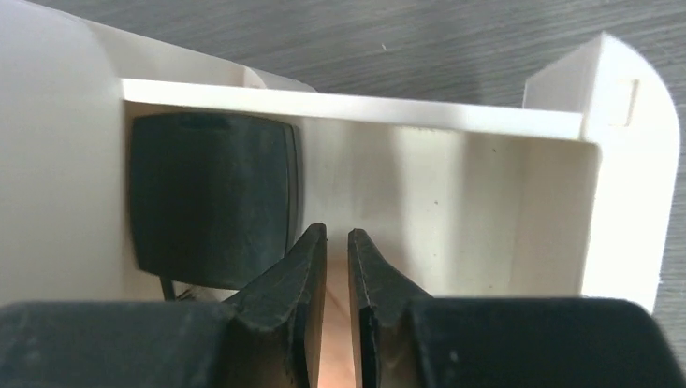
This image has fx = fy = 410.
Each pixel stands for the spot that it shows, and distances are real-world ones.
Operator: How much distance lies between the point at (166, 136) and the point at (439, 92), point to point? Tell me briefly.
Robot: About 14.3 cm, straight-line.
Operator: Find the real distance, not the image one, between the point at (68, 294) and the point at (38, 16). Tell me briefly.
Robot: Around 6.7 cm.
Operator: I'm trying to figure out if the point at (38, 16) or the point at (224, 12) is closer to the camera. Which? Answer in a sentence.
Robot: I'd say the point at (38, 16).
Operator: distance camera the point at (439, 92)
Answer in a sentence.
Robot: It's about 22.3 cm away.
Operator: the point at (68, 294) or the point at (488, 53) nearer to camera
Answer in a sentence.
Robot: The point at (68, 294) is the nearer one.
